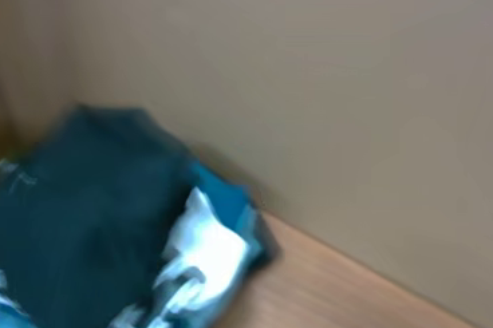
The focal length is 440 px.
How wide is the black garment at (66, 226) from the gripper's point of view?
Best guess: 19.0 cm.

